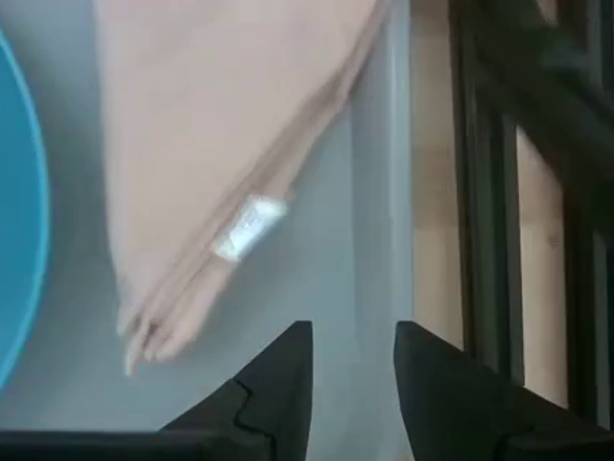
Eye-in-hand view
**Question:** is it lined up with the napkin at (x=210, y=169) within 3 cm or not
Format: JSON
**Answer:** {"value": false}

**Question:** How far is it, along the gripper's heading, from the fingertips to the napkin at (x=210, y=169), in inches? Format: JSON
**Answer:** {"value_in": 3.9}

